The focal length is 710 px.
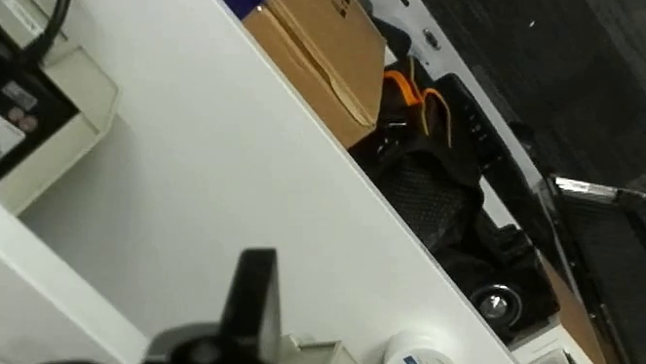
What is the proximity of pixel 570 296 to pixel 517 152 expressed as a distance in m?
0.542

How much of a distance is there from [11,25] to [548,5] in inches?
56.20

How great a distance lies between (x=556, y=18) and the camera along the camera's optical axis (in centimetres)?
167.5

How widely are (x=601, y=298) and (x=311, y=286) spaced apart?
27.54 inches

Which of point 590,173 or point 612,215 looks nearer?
point 612,215

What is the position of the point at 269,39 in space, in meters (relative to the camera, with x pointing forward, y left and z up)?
(0.654, 0.047, 0.126)

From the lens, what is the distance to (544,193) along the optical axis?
5.075ft

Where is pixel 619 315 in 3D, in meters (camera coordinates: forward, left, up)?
(1.086, -0.470, -0.211)

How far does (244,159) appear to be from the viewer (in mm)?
571

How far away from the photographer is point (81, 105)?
1.588 ft

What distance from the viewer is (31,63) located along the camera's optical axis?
454 millimetres

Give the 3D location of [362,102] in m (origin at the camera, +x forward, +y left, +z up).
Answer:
(0.685, -0.039, 0.074)

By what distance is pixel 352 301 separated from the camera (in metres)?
0.616

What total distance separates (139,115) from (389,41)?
21.26 inches

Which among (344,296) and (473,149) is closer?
(344,296)

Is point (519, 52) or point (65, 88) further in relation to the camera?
point (519, 52)

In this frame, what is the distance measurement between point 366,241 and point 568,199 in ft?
3.319

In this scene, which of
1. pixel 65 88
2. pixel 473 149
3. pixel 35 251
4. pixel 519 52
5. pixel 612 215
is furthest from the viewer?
pixel 519 52

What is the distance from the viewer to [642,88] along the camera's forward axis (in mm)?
1730

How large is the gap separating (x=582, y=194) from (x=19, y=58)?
131.0 cm

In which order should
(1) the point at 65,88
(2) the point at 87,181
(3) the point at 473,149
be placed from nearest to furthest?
(1) the point at 65,88 < (2) the point at 87,181 < (3) the point at 473,149

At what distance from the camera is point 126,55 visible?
21.52 inches

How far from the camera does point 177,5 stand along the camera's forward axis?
1.732ft
